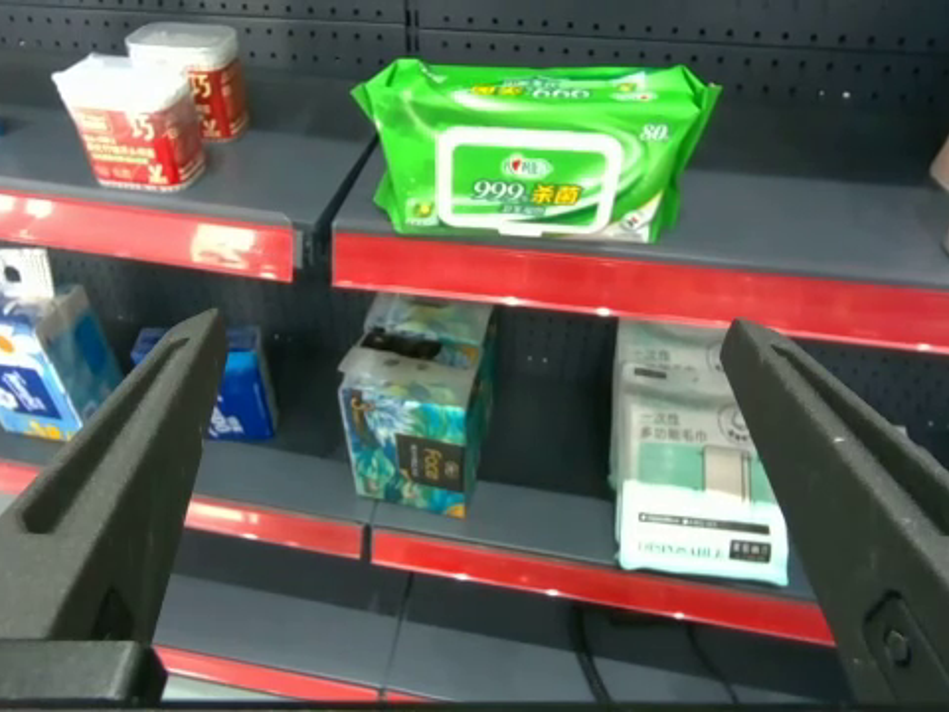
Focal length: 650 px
Guess the length of the flat green wet-wipe pack seen at (534,147). Roughly is fine. Reply in plain English.
=> Looks like 20cm.
Can I get the width of the flat green wet-wipe pack seen at (534,147)? Roughly is fine. Reply in plain English.
=> It measures about 11cm.
